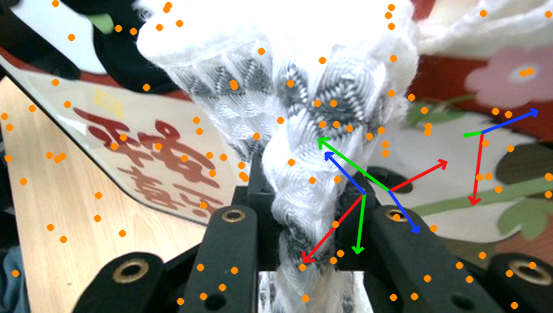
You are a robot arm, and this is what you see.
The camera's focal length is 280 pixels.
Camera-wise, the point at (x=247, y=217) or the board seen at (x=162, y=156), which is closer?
The point at (x=247, y=217) is closer to the camera.
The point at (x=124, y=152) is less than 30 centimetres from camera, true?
yes
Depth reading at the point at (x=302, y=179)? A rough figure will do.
7 centimetres from the camera.
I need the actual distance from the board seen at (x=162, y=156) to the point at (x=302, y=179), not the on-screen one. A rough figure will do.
I'd say 13 centimetres.
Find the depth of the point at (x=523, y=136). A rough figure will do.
About 8 centimetres.
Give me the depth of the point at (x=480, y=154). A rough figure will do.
That's 9 centimetres.
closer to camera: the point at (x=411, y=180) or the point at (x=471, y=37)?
It's the point at (x=471, y=37).
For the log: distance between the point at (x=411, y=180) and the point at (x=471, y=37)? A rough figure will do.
It's about 6 centimetres.
